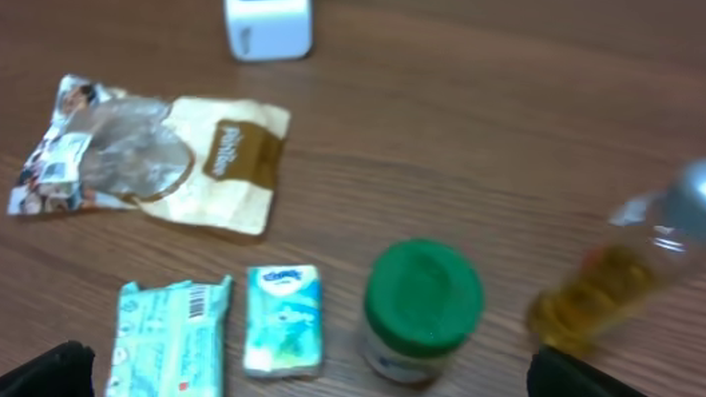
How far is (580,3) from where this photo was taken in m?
0.609

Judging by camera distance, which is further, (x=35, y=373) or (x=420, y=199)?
(x=420, y=199)

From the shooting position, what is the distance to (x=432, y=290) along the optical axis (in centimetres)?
24.8

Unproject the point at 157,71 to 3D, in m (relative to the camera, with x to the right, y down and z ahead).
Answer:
(-0.226, -0.146, 0.486)

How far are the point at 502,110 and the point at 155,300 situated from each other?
1.249ft

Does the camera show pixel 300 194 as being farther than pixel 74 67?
No

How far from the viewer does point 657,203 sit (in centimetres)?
22.0

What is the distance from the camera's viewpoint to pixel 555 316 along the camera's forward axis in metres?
0.297

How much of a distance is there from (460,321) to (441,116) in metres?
0.270

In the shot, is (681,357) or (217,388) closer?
(217,388)

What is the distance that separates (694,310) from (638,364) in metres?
0.071

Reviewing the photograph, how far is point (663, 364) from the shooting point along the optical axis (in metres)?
0.317

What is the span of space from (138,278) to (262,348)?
0.415ft

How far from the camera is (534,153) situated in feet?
1.425

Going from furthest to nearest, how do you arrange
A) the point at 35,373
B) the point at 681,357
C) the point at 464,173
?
the point at 464,173 > the point at 681,357 > the point at 35,373

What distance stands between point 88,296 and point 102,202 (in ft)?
0.267

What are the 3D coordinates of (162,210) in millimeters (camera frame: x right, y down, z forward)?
(-158, 10, 349)

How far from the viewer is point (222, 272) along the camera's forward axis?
0.338 metres

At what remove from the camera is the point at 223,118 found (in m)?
0.400

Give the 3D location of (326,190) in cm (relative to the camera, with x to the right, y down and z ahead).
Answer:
(-2.4, -0.7, 39.4)

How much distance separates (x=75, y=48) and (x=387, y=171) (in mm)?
414

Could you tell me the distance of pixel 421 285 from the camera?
0.250m

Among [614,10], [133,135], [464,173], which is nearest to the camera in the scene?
[133,135]
